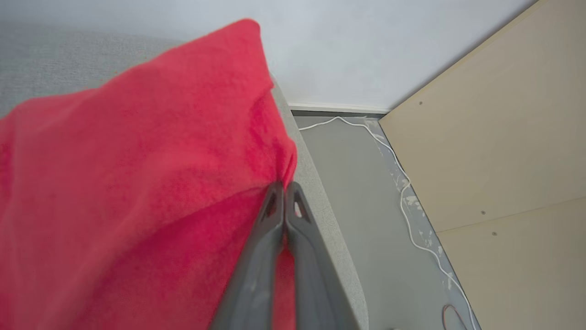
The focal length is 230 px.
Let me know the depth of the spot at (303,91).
703 mm
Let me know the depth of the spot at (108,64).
249 mm
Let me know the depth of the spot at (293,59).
572 mm
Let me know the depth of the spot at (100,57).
250 mm
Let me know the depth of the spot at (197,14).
395 mm
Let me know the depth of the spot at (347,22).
528 mm
